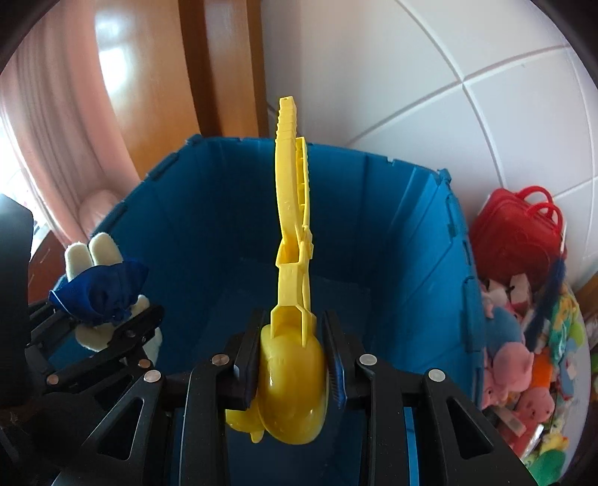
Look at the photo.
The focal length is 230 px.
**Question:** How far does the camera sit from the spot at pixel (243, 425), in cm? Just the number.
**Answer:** 8.7

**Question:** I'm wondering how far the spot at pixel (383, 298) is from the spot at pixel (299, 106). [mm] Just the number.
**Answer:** 470

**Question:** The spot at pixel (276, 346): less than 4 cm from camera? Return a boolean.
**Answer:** False

